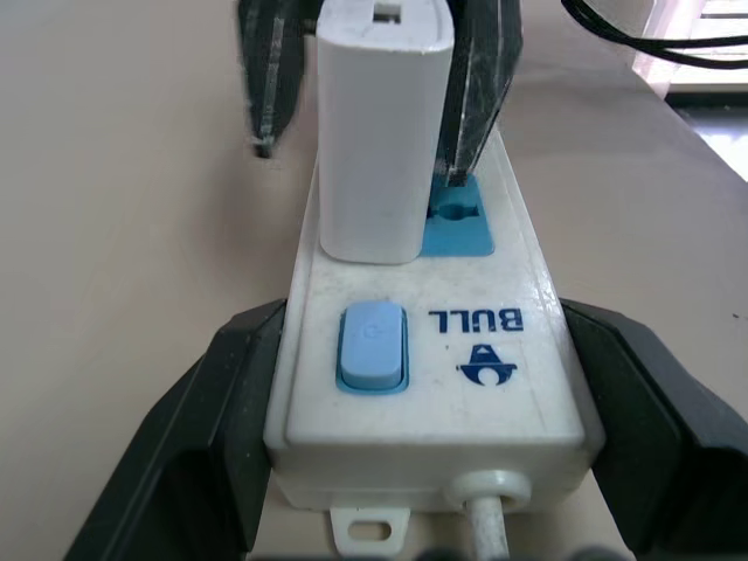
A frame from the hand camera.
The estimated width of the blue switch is 13mm.
